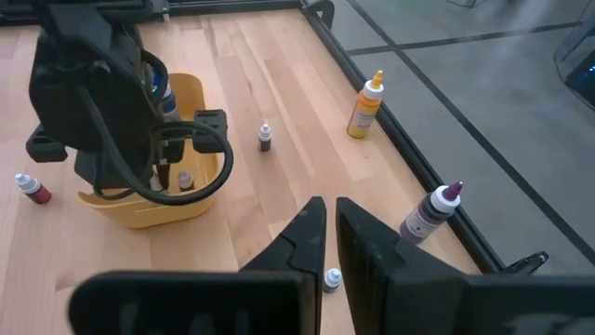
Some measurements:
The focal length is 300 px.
Query: Depth of the purple-tipped bottle seen at <429, 213> from the viewer?
Result: 344 millimetres
Query: Is it the case that the small bottle seen at <332, 277> is closer to the camera than the yellow bottle seen at <365, 105>? Write 1 for yes and 0 for no.
Result: 1
Query: Out of pixel <529, 64> and pixel <59, 247>, which is closer in?
Result: pixel <59, 247>
Query: What distance separates pixel <178, 146> from the camera?
Result: 310 millimetres
Query: What's the camera depth reading for pixel <234, 123>?
Result: 489 millimetres
Query: depth from camera for pixel <289, 147>
Result: 471 millimetres
Query: How far away from the viewer does pixel <312, 53> sit?
Result: 636 millimetres
Query: Camera distance of pixel <342, 140>?
Result: 493 millimetres
